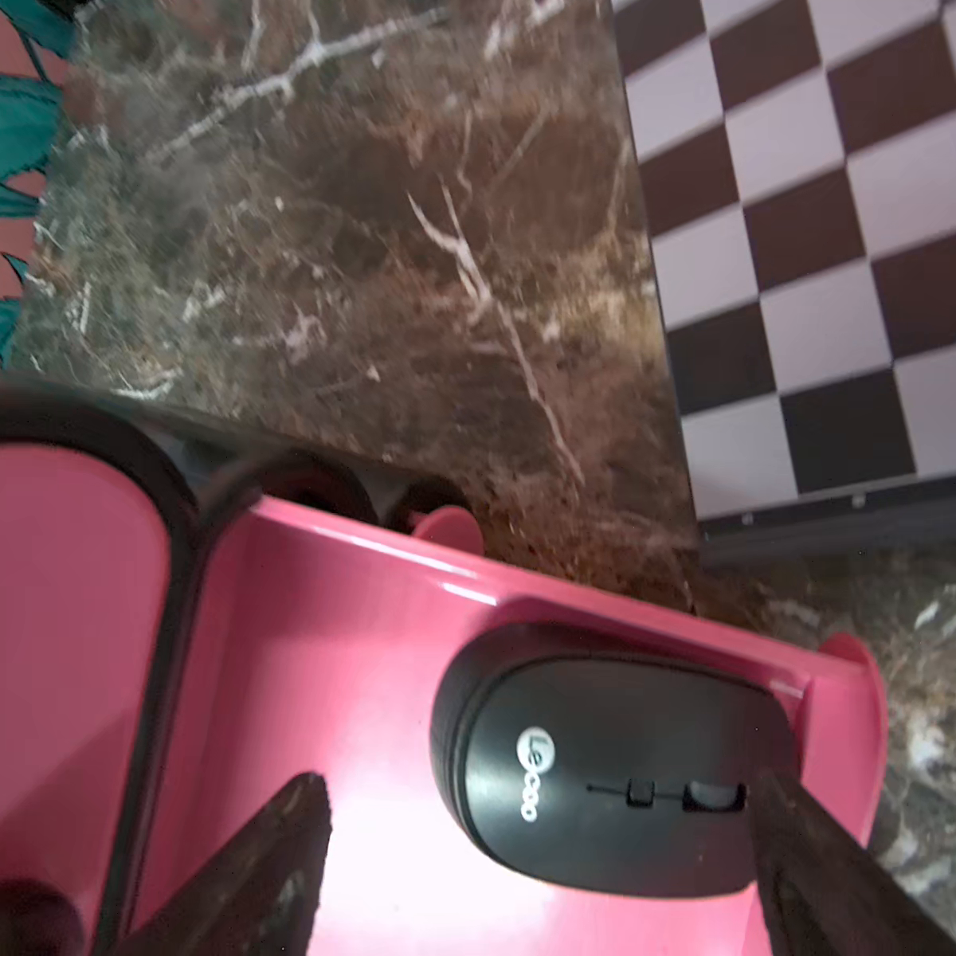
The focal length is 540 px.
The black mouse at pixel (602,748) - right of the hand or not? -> yes
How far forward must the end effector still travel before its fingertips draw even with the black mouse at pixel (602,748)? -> 28 millimetres
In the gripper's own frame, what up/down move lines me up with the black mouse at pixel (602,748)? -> down by 22 millimetres
